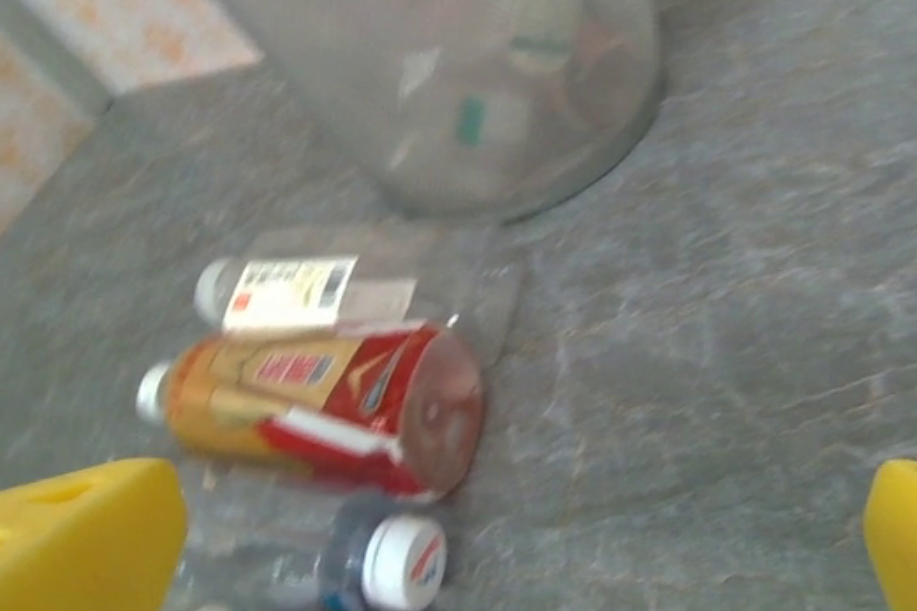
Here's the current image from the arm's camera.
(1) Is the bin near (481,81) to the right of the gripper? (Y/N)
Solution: N
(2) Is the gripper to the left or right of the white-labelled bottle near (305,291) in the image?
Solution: right
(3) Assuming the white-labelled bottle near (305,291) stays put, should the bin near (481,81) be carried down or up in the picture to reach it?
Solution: down
